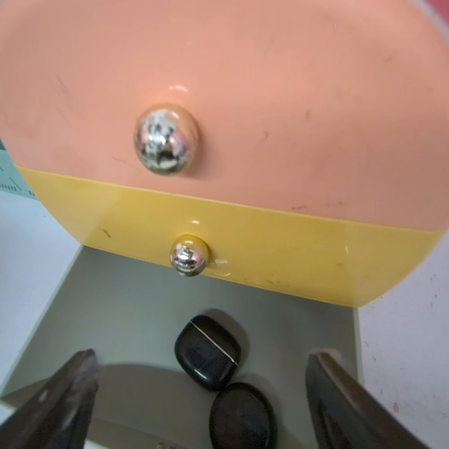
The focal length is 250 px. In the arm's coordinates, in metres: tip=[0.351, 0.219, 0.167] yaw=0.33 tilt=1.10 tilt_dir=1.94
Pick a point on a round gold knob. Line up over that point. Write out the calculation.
Round gold knob: at (165, 131)
Spot straight below the gripper: (219, 396)
Offset right in the image ≈ -0.010 m
Offset up in the image ≈ 0.057 m
Image right, in the arm's axes = (cos(yaw), sin(yaw)) = (cos(0.33), sin(0.33)) = (0.946, 0.324)
Image up, in the arm's axes = (-sin(yaw), cos(yaw)) = (-0.324, 0.946)
Move = offset right · image right + offset up · image up = -0.010 · (0.946, 0.324) + 0.057 · (-0.324, 0.946) = (-0.028, 0.051) m
Target = tip + move = (0.351, 0.219) + (-0.028, 0.051) = (0.323, 0.270) m
Distance to move = √((-0.028)² + 0.051²) = 0.058 m
Lined up before the move (within 0.02 m)? 0.058 ≥ 0.02, so no
